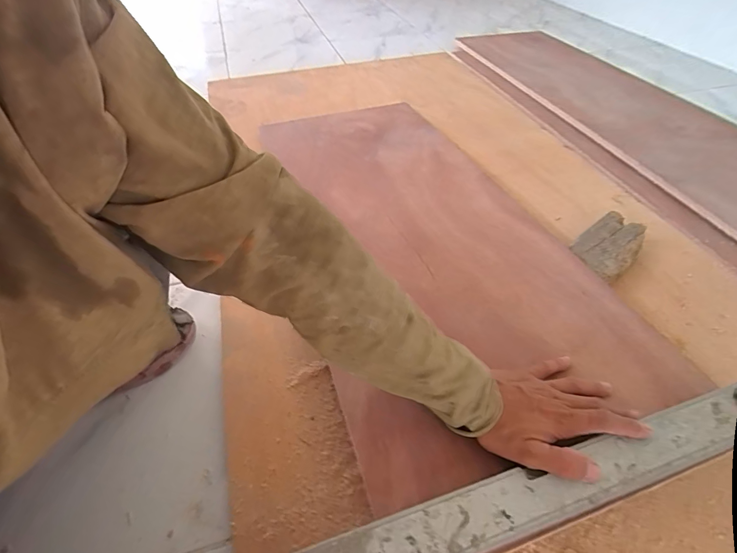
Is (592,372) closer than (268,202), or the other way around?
(268,202)

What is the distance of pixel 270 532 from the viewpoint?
40.1cm

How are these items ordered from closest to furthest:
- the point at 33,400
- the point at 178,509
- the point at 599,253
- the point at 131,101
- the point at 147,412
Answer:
the point at 131,101
the point at 33,400
the point at 178,509
the point at 147,412
the point at 599,253

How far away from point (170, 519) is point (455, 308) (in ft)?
1.362

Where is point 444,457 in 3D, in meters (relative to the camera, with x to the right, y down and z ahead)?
(0.076, 0.180, 0.384)

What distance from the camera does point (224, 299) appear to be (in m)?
0.619

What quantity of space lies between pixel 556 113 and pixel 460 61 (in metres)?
0.649

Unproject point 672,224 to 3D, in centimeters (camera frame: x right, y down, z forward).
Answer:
(59.6, -10.2, 75.7)

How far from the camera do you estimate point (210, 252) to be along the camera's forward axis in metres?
0.248

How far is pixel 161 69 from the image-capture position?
215 mm

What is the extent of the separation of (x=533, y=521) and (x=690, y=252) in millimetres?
630

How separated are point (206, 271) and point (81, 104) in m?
0.121

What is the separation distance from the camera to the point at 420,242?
2.066 ft

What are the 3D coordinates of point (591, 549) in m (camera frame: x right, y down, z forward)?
(0.224, 0.275, 0.389)

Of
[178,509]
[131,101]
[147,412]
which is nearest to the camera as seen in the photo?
[131,101]

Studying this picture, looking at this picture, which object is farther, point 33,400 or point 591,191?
point 591,191

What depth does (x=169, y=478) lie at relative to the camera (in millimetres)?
453

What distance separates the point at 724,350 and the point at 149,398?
0.812 meters

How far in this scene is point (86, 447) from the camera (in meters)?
0.473

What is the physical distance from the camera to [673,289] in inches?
24.85

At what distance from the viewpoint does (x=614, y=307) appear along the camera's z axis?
523 millimetres

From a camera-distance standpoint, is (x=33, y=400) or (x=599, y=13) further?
(x=599, y=13)

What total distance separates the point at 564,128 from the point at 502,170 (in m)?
0.324
